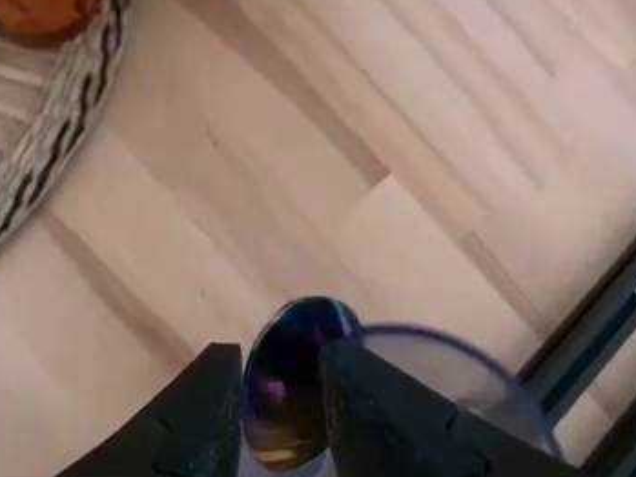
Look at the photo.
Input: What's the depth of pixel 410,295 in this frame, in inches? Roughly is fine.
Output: 12 inches
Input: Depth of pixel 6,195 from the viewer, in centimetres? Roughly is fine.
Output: 24 centimetres
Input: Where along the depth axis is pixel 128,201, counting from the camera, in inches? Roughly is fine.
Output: 10 inches
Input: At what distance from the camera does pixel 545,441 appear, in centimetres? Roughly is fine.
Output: 29 centimetres
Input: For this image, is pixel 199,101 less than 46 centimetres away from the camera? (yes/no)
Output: yes
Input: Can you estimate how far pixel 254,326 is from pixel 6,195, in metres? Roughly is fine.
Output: 0.13 metres
